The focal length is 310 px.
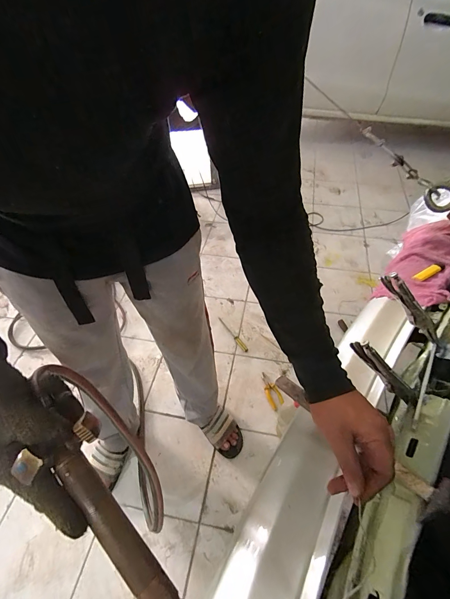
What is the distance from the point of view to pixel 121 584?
0.875 metres

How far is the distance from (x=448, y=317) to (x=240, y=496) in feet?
2.729

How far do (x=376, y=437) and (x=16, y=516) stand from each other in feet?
3.905

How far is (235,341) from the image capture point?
1.372 m

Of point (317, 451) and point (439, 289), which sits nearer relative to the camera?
point (317, 451)

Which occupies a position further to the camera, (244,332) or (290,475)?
(244,332)

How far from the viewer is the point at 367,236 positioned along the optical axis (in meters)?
1.848

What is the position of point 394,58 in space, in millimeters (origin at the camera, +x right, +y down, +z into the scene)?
(1111, -1576, 2042)

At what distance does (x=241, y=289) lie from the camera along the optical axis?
5.255ft

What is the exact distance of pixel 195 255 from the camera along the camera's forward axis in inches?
24.56

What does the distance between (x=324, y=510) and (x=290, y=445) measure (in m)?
0.112

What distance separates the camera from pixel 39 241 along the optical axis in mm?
490

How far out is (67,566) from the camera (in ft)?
2.959

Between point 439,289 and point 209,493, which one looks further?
point 209,493

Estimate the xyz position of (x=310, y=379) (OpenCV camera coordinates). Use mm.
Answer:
(110, 103, 389)

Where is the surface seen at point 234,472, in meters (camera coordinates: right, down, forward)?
(0.031, 0.598, 1.038)

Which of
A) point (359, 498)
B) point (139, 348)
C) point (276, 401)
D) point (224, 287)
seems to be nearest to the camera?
point (359, 498)

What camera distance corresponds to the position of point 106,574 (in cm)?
88.9

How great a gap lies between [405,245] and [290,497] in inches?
29.56

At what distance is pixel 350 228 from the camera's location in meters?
1.959

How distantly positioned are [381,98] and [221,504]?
2.638 meters

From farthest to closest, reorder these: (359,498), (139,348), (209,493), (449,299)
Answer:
1. (139,348)
2. (209,493)
3. (449,299)
4. (359,498)

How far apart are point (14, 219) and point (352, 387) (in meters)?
0.485
